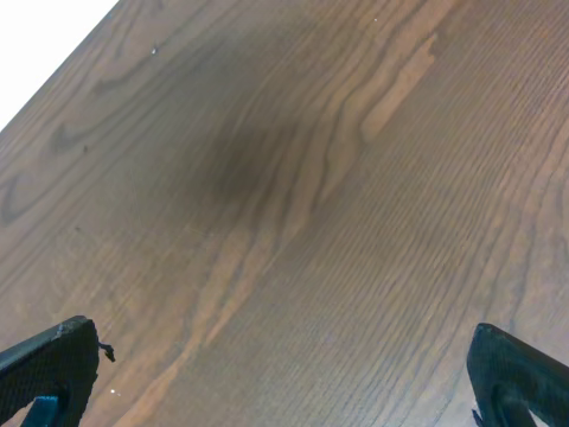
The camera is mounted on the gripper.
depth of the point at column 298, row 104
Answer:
Roughly 36.4 centimetres from the viewpoint.
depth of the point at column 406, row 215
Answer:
Roughly 31.6 centimetres from the viewpoint.
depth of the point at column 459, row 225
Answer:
Roughly 30.6 centimetres from the viewpoint.
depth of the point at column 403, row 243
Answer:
Roughly 31.1 centimetres from the viewpoint.
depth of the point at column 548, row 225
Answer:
Roughly 29.3 centimetres from the viewpoint.
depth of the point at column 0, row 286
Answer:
Roughly 37.7 centimetres from the viewpoint.
